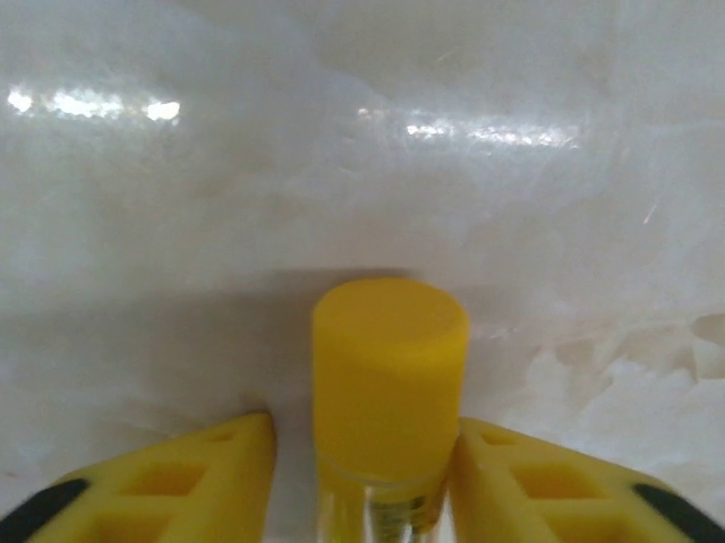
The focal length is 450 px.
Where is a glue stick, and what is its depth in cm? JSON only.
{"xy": [389, 336], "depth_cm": 6.5}
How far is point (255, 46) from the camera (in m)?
0.064
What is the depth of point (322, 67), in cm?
6.7
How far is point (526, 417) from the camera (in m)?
0.106
